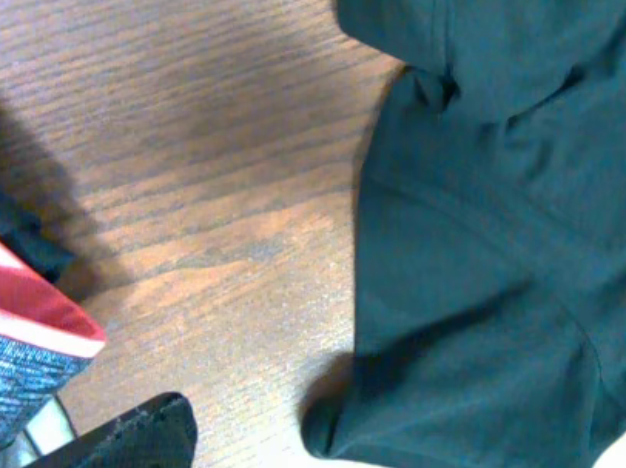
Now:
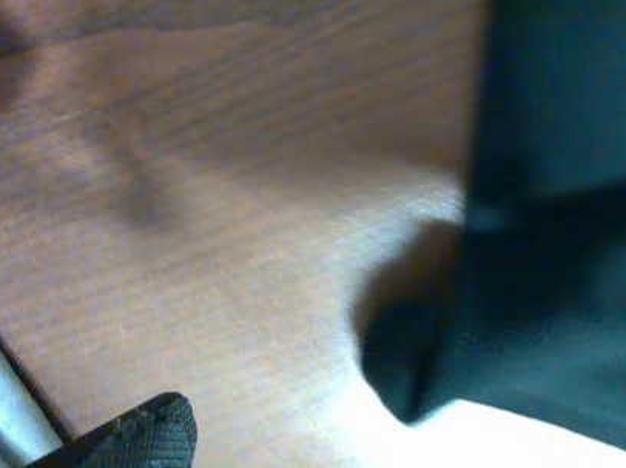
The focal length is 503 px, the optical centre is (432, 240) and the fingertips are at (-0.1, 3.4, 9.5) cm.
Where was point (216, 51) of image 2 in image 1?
[224, 275]
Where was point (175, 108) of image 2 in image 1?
[201, 305]
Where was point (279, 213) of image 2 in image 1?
[254, 357]
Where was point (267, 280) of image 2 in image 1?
[248, 397]
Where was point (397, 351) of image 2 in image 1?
[319, 418]
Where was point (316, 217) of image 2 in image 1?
[275, 357]
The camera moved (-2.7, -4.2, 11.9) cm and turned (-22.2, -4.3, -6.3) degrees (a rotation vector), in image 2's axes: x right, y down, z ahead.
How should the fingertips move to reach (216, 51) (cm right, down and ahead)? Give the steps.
Match in image 1: (224, 275)
Lens distortion: small
Without the rotation = (224, 275) rotated by (22.2, 4.3, 6.3) degrees = (265, 54)
Parallax in x = 265 − 216 = 49 px
Pixels from centre = 265 − 432 = -167 px
Depth = (focal length × move right − pixels from centre × move ahead) / parallax = (503 × (-2.7) − (-167) × 11.9) / 49 = (-1358.1 − (-1987.3)) / 49 = 629.2 / 49 = 12.8 cm
Right of the camera = (x − centre x) × depth / focal length = (216 − 432) × 12.8 / 503 = -5.5 cm
Down from the camera = (y − centre y) × depth / focal length = (51 − 240) × 12.8 / 503 = -4.8 cm
From the fingertips = (right, down, depth) − fingertips = (-5.5, -4.8, 12.8) − (-0.1, 3.4, 9.5) = (-5.4, -8.2, 3.3) cm
Between the fingers? no
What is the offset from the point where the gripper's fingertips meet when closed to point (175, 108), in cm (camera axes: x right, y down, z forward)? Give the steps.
Match in image 1: (201, 305)
Lens distortion: small
Without the rotation = (201, 305) rotated by (22.2, 4.3, 6.3) degrees = (244, 84)
Parallax in x = 244 − 175 = 69 px
Pixels from centre = 244 − 432 = -188 px
Depth = (focal length × move right − pixels from centre × move ahead) / parallax = (503 × (-2.7) − (-188) × 11.9) / 69 = (-1358.1 − (-2237.2)) / 69 = 879.1 / 69 = 12.7 cm
Right of the camera = (x − centre x) × depth / focal length = (175 − 432) × 12.7 / 503 = -6.5 cm
Down from the camera = (y − centre y) × depth / focal length = (108 − 240) × 12.7 / 503 = -3.3 cm
From the fingertips = (right, down, depth) − fingertips = (-6.5, -3.3, 12.7) − (-0.1, 3.4, 9.5) = (-6.4, -6.7, 3.2) cm
Between the fingers? no
